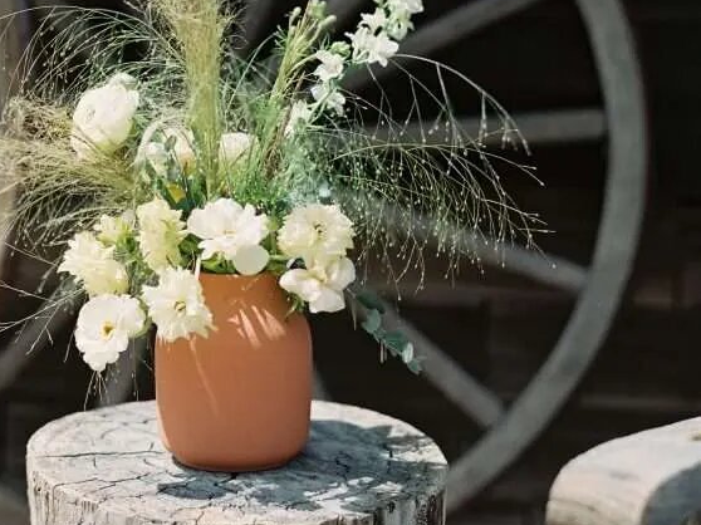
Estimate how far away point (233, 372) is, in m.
1.845
